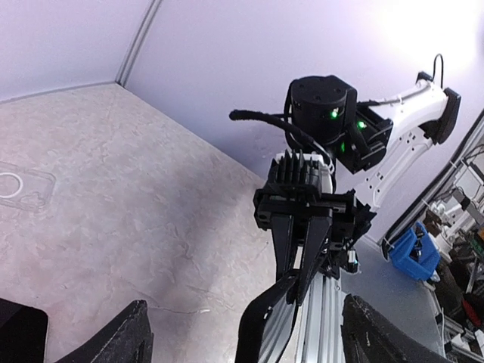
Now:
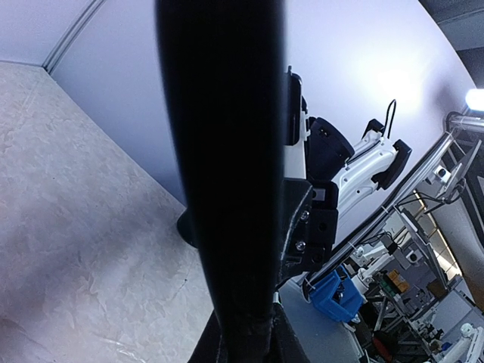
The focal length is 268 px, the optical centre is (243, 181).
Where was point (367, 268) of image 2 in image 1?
[450, 225]
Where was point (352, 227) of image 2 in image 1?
[423, 184]
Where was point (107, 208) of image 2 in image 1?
[195, 191]
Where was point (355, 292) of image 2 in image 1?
[433, 249]
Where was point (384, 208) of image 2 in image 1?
[452, 163]
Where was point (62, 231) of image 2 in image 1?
[160, 213]
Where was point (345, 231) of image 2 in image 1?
[418, 189]
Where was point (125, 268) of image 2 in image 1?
[215, 236]
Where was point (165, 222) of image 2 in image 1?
[248, 196]
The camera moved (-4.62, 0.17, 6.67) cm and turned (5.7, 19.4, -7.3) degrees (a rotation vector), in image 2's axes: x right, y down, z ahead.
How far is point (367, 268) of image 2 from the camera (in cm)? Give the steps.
In image 1: (450, 225)
Lens distortion: too large to triangulate
Depth: about 124.6 cm
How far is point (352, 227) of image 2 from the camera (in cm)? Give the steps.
In image 1: (423, 184)
Lens distortion: too large to triangulate
Depth: about 74.9 cm
